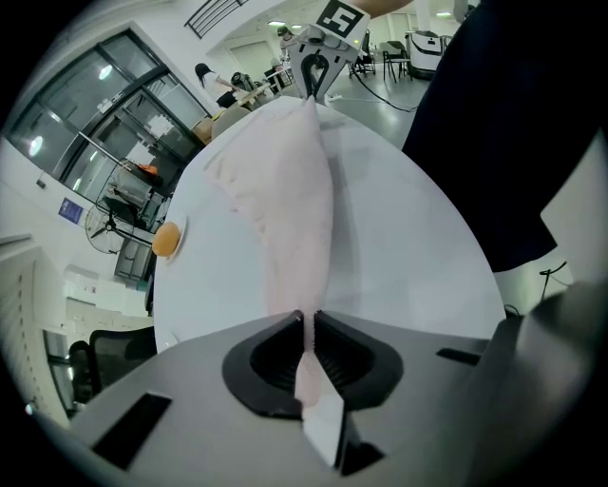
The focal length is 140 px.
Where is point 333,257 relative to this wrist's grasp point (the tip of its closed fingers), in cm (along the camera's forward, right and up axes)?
(5.3, 2.6, 3.6)

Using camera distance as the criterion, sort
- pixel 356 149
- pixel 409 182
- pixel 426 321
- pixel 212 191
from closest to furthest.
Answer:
pixel 426 321, pixel 409 182, pixel 356 149, pixel 212 191

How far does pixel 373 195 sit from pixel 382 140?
0.128 metres

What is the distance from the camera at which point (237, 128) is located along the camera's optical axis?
0.477m

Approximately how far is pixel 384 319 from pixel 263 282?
14.8cm

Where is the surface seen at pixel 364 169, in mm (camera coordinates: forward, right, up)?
(191, 89, 108)

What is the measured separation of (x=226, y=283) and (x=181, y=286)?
154 millimetres

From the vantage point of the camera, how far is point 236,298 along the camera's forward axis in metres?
0.190

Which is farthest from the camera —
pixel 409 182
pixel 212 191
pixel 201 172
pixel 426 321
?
pixel 201 172

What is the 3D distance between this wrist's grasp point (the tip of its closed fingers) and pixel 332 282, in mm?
50

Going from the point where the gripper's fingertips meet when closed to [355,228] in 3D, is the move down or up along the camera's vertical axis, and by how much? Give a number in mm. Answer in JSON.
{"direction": "up", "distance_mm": 70}

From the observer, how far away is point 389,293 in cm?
12.9

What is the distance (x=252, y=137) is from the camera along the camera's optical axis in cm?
36.8

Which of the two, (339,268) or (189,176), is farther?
(189,176)

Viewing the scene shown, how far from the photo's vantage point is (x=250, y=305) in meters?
0.178

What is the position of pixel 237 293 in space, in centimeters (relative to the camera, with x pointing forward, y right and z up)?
(19.1, -9.7, -7.4)

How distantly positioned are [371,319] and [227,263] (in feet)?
0.718

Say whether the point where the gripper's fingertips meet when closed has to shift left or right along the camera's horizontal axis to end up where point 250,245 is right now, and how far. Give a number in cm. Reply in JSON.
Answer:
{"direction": "left", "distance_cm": 9.2}

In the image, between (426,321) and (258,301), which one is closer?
(426,321)

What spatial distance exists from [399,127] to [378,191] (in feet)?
5.777

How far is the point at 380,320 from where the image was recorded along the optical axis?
0.123 meters

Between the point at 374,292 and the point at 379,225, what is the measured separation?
76 millimetres

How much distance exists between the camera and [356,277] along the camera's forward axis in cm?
14.7

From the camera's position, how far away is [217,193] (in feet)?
1.031

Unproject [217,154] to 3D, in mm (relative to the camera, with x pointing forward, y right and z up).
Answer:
(430, -322, 324)

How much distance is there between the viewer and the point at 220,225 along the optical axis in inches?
10.24
